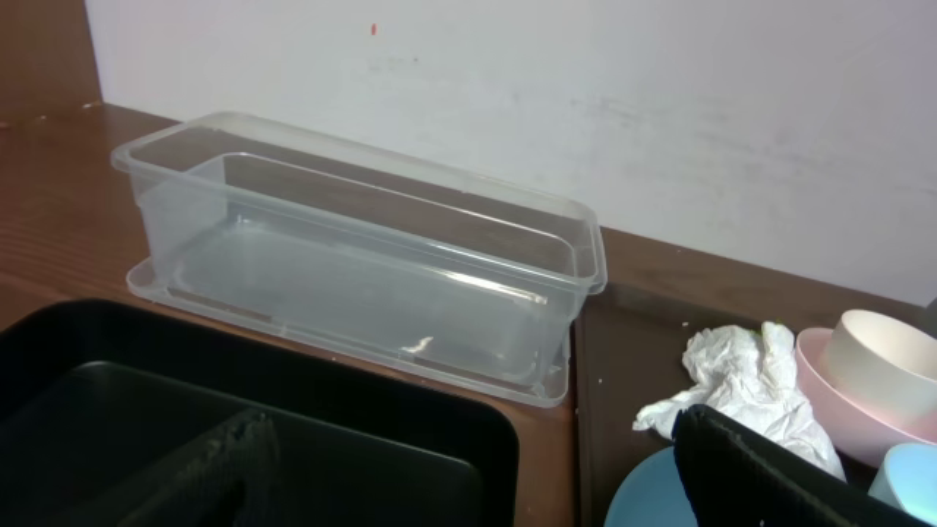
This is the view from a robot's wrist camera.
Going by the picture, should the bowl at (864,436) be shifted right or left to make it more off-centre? right
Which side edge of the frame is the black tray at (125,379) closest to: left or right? left
